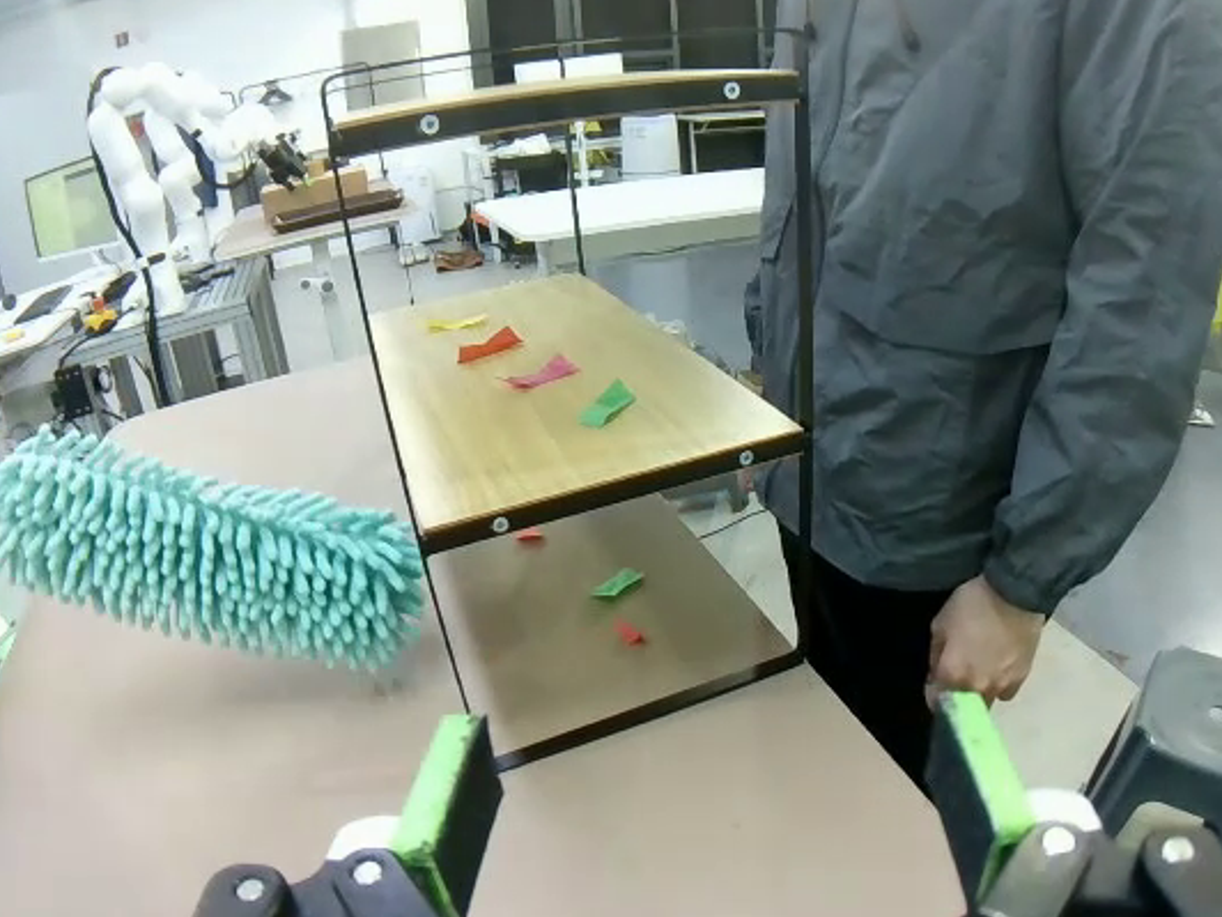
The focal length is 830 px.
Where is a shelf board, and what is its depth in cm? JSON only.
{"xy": [490, 453], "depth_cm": 43.5}
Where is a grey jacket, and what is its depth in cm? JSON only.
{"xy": [1032, 76], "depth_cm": 40.4}
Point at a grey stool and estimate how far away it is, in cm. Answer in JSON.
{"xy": [1200, 748], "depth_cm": 90.4}
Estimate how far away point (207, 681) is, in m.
0.516
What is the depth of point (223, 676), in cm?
52.1
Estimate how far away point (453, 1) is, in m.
5.320
